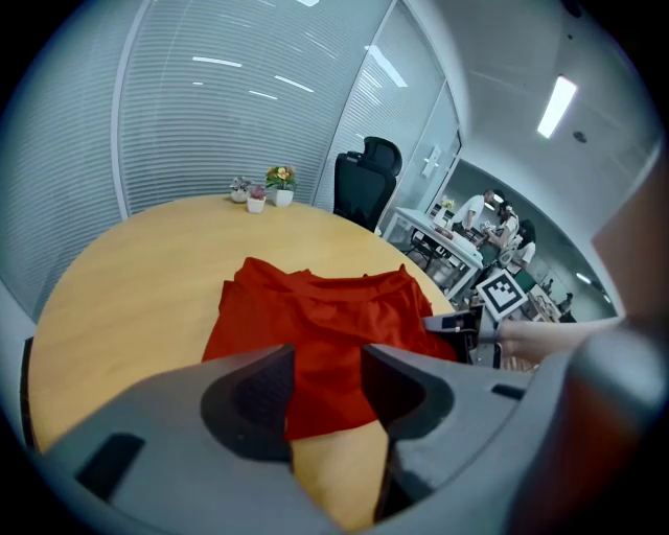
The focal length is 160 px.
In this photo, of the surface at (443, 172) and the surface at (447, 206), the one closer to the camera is the surface at (447, 206).
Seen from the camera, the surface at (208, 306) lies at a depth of 0.19 m.
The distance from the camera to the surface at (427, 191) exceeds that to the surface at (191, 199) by 1.89 m.
